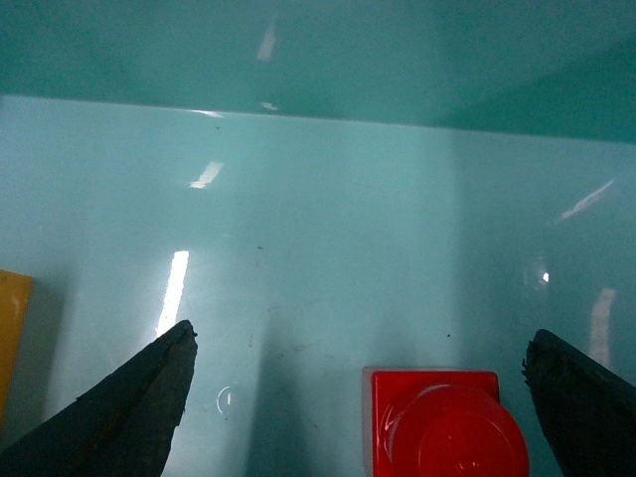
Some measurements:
Prompt: fingers to the red block near <442, 423> how far
Response: approx 3.0 cm

